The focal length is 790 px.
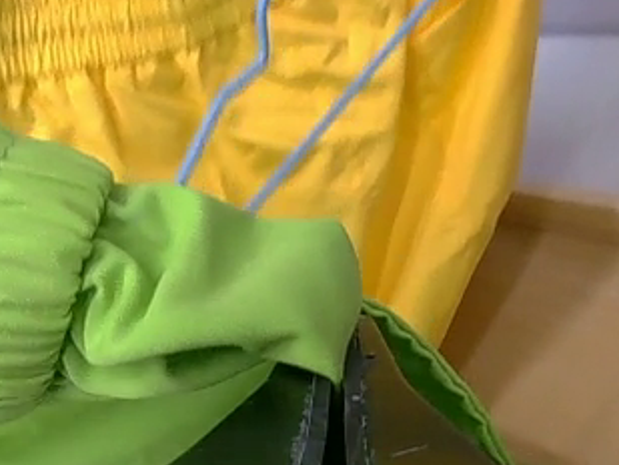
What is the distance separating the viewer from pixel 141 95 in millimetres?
474

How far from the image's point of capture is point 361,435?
0.324 ft

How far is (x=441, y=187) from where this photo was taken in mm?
488

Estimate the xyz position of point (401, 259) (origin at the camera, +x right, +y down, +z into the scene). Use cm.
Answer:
(6.0, 1.4, 50.0)

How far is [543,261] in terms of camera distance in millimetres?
674

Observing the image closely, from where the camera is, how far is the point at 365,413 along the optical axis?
10.6 centimetres

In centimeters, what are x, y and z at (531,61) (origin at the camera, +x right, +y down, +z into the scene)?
(13.6, -10.6, 47.4)

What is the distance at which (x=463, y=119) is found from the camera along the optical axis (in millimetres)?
471

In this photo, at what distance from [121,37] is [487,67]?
0.212 m

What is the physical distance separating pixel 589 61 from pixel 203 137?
515 mm

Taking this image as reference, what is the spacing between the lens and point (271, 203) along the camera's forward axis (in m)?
0.475

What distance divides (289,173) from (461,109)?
0.360 feet

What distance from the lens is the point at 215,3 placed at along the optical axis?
447mm

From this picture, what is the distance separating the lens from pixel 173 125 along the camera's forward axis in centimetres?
48.4

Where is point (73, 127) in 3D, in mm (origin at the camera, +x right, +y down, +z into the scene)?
(-141, -66, 482)

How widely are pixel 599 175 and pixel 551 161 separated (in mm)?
56
